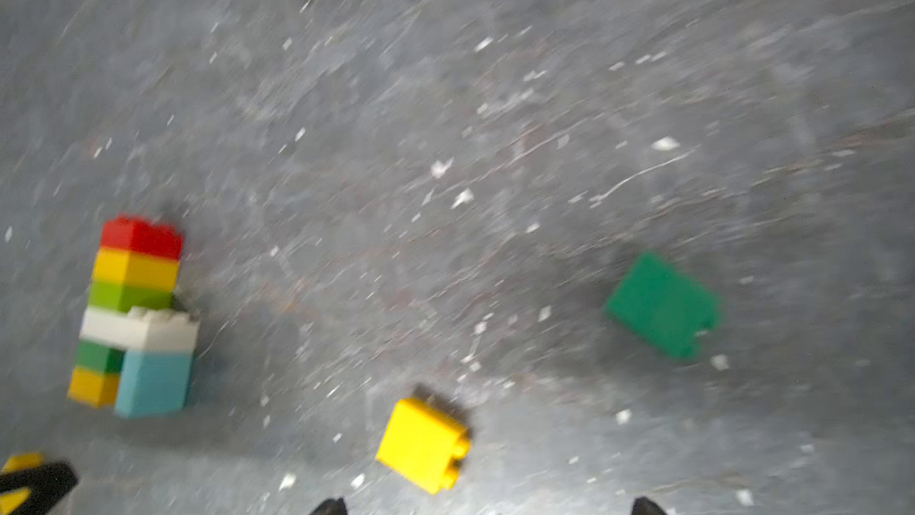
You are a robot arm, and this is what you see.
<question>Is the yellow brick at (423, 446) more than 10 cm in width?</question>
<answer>No</answer>
